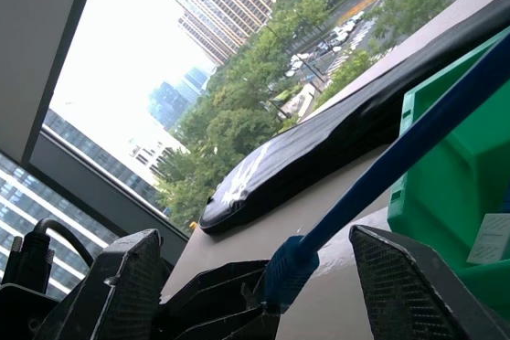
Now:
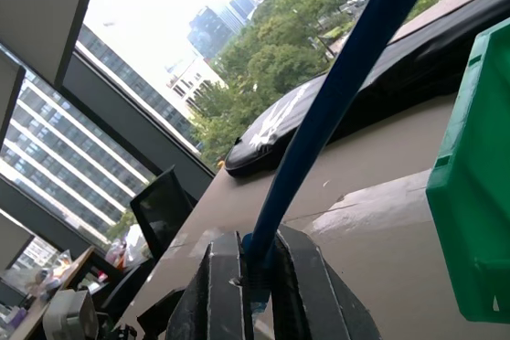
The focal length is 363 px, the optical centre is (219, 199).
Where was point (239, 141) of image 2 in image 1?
[211, 200]
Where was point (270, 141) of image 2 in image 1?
[242, 197]
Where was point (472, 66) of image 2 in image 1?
[406, 118]
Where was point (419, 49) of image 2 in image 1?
[363, 106]
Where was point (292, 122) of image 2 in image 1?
[260, 178]
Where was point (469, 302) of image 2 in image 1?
hidden
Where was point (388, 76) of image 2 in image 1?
[340, 130]
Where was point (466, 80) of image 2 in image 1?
[403, 130]
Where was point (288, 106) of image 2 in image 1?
[254, 163]
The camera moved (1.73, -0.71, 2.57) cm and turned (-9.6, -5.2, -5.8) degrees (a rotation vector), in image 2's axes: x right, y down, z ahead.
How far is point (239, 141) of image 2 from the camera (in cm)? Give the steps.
Same point in image 1: (211, 200)
Lens distortion: small
With the camera's turn undone = (211, 200) rotated by (9.6, 5.2, 5.8) degrees = (247, 139)
Parallax in x = 247 − 239 = 8 px, too small to triangulate
Depth ≈ 76.5 cm
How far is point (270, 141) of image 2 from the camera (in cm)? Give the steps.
Same point in image 1: (242, 197)
Lens distortion: small
With the camera's turn undone = (242, 197) rotated by (9.6, 5.2, 5.8) degrees = (279, 139)
Parallax in x = 279 − 270 = 9 px, too small to triangulate
Depth ≈ 59.2 cm
